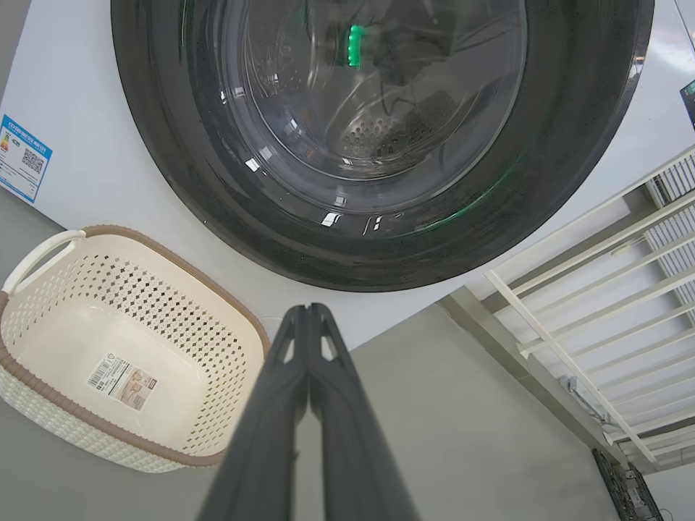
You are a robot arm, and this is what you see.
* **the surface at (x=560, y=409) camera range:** 179.8 centimetres.
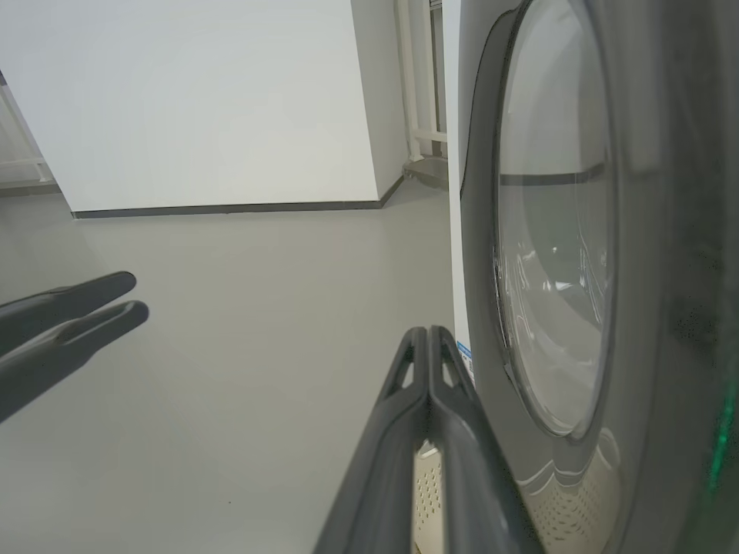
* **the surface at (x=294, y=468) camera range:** 63.1 centimetres.
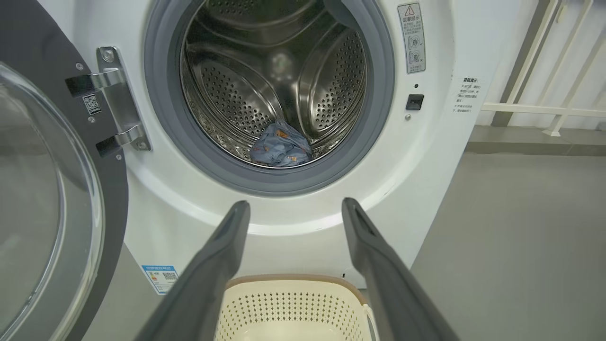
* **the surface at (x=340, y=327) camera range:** 44.9 centimetres.
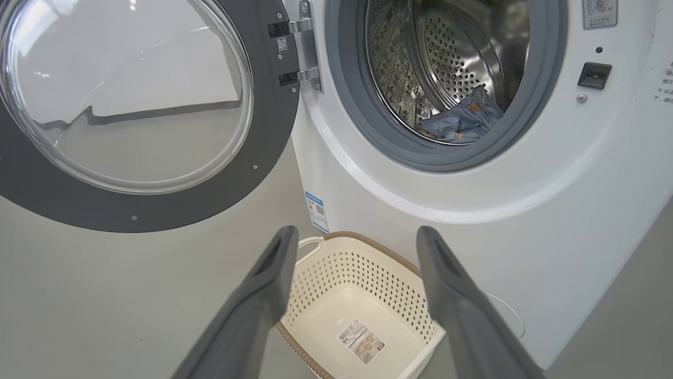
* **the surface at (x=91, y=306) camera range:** 68.5 centimetres.
